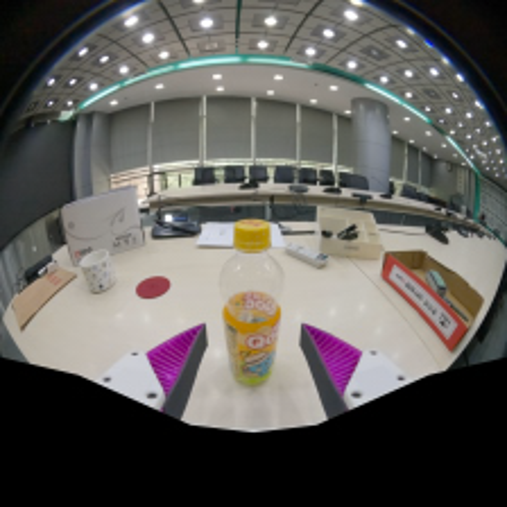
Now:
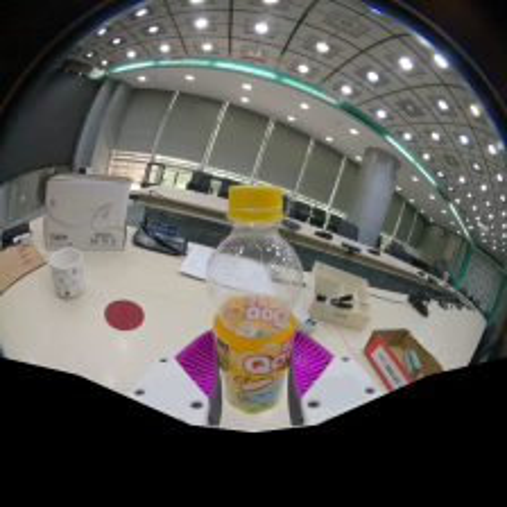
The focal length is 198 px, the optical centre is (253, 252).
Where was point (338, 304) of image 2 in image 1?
[345, 236]
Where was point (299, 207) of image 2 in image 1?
[306, 172]
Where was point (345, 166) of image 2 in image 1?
[337, 122]
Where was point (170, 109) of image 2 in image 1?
[152, 120]
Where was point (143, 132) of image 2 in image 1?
[134, 149]
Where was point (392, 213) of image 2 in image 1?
[396, 157]
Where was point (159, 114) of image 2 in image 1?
[143, 128]
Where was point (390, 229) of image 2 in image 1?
[399, 173]
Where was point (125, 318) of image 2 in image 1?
[154, 289]
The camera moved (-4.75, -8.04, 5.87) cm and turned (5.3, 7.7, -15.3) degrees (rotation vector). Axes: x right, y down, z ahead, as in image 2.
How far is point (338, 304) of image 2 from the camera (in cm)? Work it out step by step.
Match in image 1: (345, 236)
Lens distortion: too large to triangulate
Estimated depth ≈ 52.0 cm
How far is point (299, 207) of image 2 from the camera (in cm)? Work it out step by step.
Match in image 1: (306, 172)
Lens distortion: too large to triangulate
Estimated depth ≈ 531.2 cm
